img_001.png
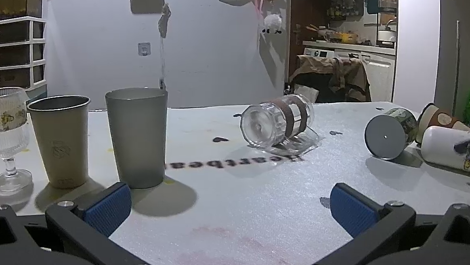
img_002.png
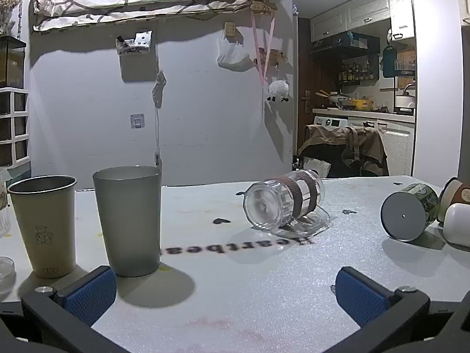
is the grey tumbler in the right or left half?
left
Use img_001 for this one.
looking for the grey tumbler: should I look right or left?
left
